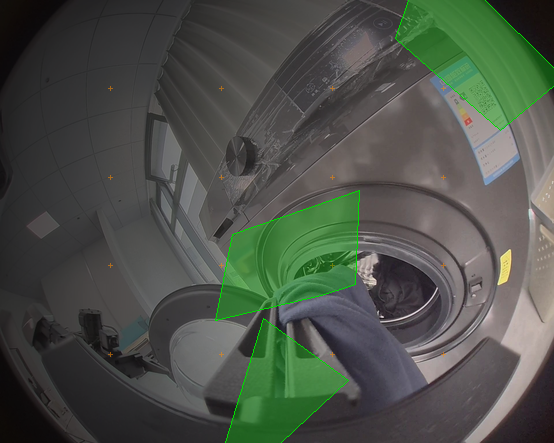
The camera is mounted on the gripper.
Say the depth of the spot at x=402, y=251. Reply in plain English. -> Looks like 144 mm.
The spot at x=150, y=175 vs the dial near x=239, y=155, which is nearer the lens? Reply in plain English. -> Closer: the dial near x=239, y=155
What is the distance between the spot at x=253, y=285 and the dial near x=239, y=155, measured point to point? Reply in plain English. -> About 344 mm, straight-line.
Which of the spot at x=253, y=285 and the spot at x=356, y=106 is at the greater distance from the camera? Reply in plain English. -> That would be the spot at x=253, y=285.
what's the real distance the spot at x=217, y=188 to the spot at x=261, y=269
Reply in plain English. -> About 206 mm apart.
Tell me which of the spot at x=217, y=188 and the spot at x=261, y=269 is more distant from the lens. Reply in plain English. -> The spot at x=261, y=269, I'd say.
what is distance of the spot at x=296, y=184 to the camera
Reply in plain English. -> 187 mm or so.
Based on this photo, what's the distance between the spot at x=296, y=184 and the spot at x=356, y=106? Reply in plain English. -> It's about 111 mm.
